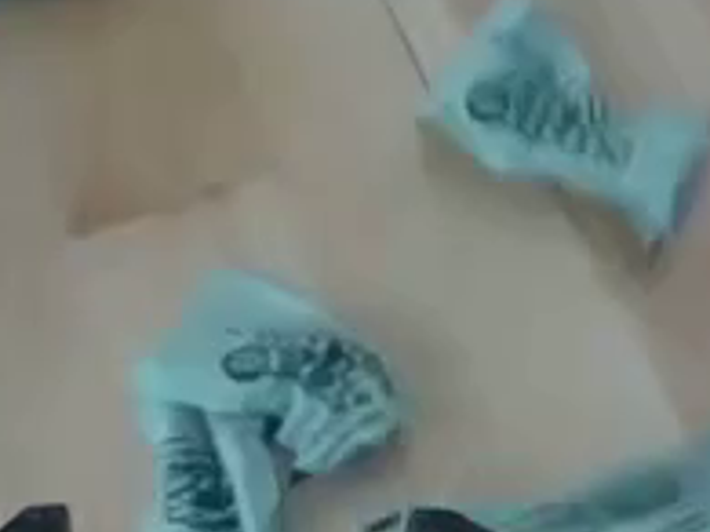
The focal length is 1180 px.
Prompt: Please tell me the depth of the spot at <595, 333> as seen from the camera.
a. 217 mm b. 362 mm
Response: a

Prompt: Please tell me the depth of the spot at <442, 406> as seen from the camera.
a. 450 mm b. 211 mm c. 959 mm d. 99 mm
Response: b

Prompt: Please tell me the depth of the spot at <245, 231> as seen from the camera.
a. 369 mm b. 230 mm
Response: b

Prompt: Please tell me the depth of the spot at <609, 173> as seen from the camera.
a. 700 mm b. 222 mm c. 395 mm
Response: b

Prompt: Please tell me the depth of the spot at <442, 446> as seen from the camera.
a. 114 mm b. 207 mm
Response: b

